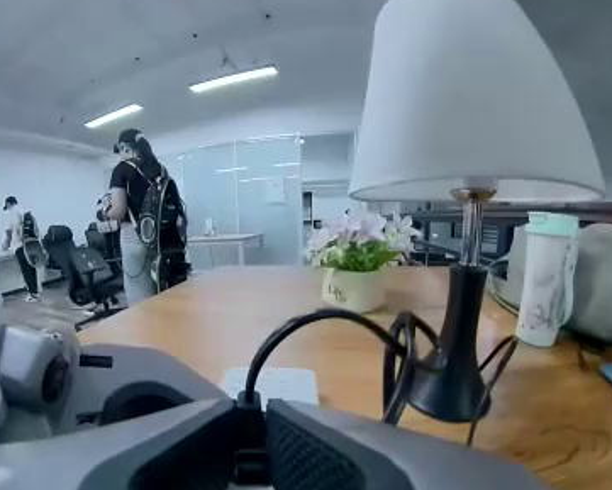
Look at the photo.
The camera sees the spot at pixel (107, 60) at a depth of 2.761 meters.
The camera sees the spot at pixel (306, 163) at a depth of 4.373 meters.
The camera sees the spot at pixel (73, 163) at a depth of 3.893 meters.
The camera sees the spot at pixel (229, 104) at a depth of 3.981 meters.
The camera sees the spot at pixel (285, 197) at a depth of 4.191 meters.
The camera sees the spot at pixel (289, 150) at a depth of 4.164 meters.
